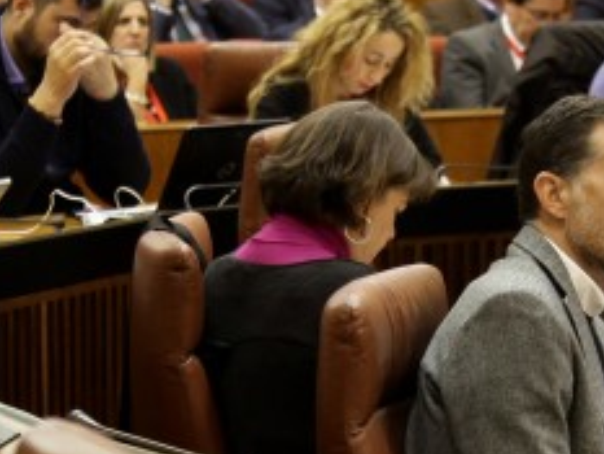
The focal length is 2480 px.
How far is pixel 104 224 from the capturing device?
5.43 meters

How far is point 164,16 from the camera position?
28.2 feet

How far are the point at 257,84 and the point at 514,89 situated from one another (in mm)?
860

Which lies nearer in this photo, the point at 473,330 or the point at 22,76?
the point at 473,330

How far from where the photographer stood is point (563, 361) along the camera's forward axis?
304 centimetres

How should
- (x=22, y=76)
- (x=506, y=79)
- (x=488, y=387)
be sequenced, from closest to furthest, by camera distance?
1. (x=488, y=387)
2. (x=22, y=76)
3. (x=506, y=79)

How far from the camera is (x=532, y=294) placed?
3058mm

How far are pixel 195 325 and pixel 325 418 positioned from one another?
61 centimetres

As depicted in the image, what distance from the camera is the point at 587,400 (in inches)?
122

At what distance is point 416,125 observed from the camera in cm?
618

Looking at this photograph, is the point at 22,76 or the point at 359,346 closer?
the point at 359,346

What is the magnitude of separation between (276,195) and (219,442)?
0.41 m

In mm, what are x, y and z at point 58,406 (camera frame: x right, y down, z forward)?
(-529, 389, 5363)

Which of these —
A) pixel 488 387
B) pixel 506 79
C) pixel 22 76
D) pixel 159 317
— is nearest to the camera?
pixel 488 387

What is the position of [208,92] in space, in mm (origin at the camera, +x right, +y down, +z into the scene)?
(-264, -381, 6995)

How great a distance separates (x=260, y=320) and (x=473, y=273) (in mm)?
2544

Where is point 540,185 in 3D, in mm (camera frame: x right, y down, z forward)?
(324, -56, 3379)

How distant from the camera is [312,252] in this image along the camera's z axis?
12.3 ft

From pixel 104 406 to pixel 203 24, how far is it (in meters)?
3.46

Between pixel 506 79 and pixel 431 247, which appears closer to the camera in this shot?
pixel 431 247

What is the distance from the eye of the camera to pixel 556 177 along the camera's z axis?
3370 mm

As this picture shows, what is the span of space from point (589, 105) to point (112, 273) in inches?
87.5

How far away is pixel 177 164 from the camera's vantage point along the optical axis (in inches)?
211
